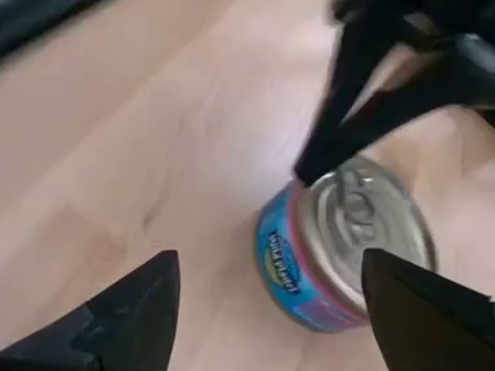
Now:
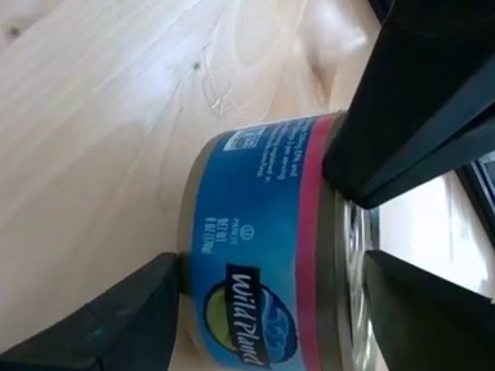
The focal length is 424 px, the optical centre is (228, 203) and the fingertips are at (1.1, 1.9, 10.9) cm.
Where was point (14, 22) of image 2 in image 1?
[147, 214]
